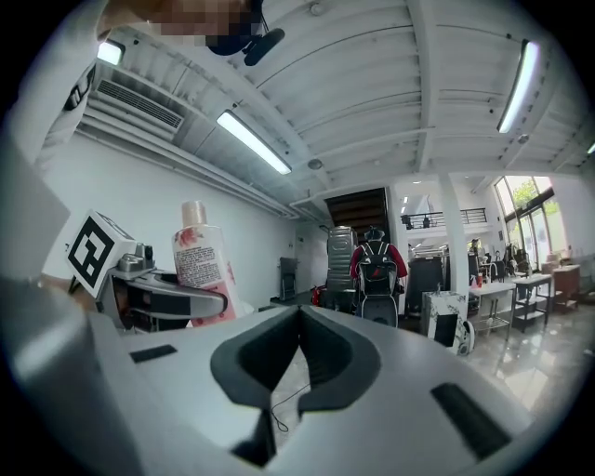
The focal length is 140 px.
* **depth excess of the spot at pixel (275,284) over the backpack at (376,271) (centimetres):** 235
* **depth difference (the spot at pixel (285,231) farther than the spot at pixel (422,263)) (centimetres):** 225
* **closer: the bottle at (201,260) or the spot at pixel (257,215):** bottle at (201,260)
* **farthest of the spot at pixel (181,199) and the spot at pixel (251,193):** spot at pixel (251,193)
* **depth reading for the spot at pixel (399,224) (centimetres):** 228
